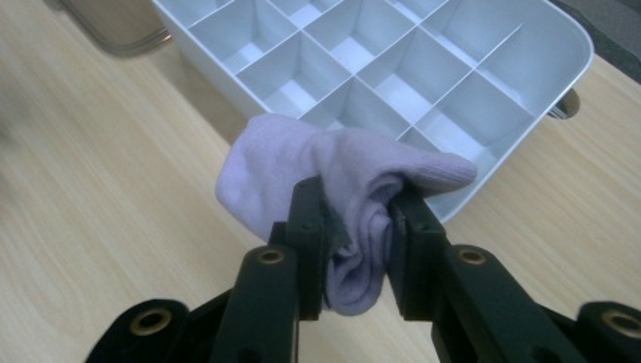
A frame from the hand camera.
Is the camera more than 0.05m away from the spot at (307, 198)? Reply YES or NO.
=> YES
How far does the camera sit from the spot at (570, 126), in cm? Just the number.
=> 31.7
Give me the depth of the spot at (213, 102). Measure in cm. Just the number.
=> 30.8
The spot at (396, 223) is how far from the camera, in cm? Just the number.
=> 8.0
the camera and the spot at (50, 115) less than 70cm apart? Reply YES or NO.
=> YES
